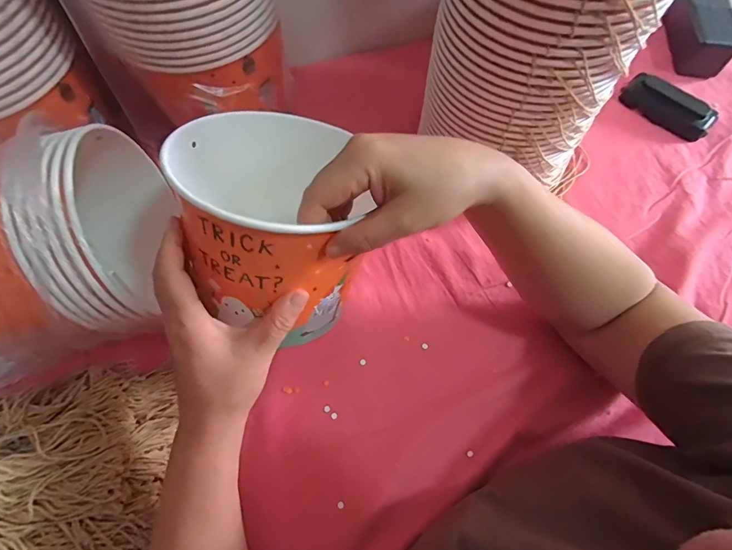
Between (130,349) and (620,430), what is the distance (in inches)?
18.59

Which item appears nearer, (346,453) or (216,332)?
(216,332)

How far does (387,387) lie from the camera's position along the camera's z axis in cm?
36.6

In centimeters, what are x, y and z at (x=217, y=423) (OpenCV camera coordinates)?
(-9.8, 9.8, 26.1)

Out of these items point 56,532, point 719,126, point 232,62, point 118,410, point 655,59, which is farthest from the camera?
point 655,59

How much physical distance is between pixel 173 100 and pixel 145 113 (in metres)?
0.038

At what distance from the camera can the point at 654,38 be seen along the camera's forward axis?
1.787 feet

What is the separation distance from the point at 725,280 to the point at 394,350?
0.344m

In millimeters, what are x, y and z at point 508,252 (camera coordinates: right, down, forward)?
(107, -17, 296)

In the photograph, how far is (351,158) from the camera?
0.713 ft

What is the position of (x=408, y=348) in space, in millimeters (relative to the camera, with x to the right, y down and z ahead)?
(41, 70, 380)

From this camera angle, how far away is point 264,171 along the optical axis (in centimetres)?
32.6

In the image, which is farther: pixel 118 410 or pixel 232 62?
pixel 232 62

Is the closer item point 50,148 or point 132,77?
point 50,148

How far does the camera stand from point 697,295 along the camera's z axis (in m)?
0.399

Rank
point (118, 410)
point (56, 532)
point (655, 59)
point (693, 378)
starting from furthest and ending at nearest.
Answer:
point (655, 59) → point (118, 410) → point (56, 532) → point (693, 378)

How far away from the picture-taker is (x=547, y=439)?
1.099 ft

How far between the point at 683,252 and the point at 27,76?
63.7cm

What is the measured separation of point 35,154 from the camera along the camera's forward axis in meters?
0.272

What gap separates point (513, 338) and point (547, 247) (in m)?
0.121

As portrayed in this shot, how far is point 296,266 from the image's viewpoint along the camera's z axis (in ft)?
0.841

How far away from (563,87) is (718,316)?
290 millimetres

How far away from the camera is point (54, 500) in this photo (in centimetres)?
28.9
